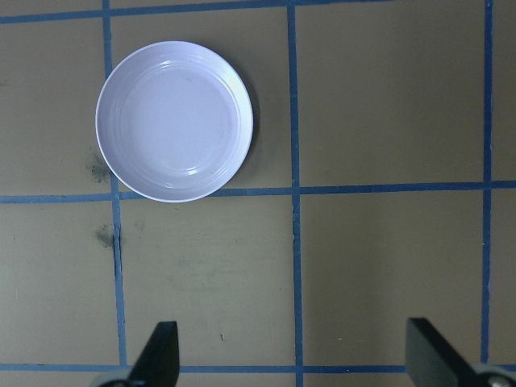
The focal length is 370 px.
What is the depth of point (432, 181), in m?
0.472
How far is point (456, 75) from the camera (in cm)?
46.3
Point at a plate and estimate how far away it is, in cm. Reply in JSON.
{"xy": [174, 114], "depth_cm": 48.4}
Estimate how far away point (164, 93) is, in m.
0.482
